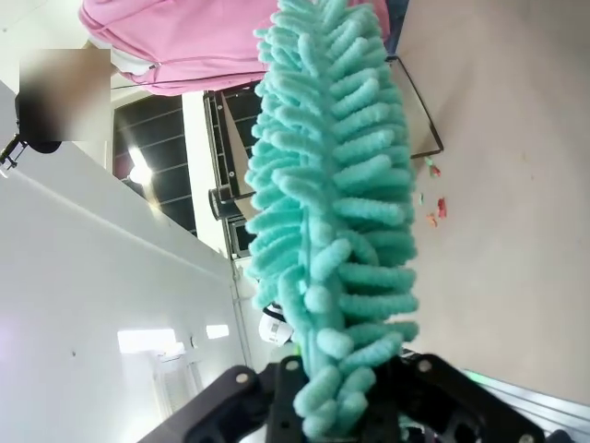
what depth is the surface at (476, 324) at
Report lengths in mm. Number only.
473
Estimate, in the real 3D scene, the distance from the surface at (97, 287) to the surface at (425, 168). Report lengths in mm. Number only.
2376
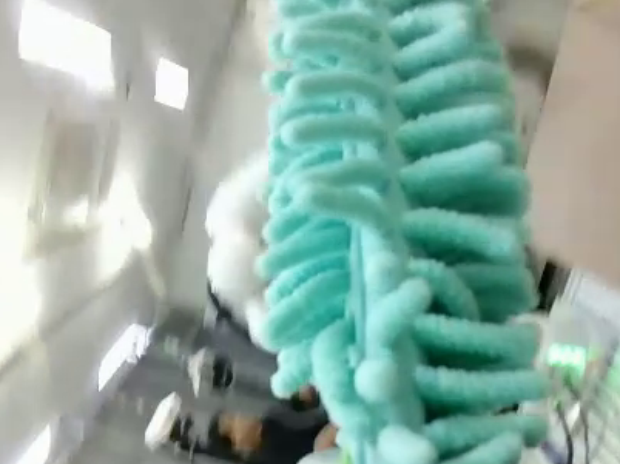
what depth is the surface at (608, 128) at
Report lengths in mm. Number only.
883
Estimate, in the real 3D scene, the distance from the surface at (94, 174) to the surface at (13, 159). Report lengths in mm. Number only.
694
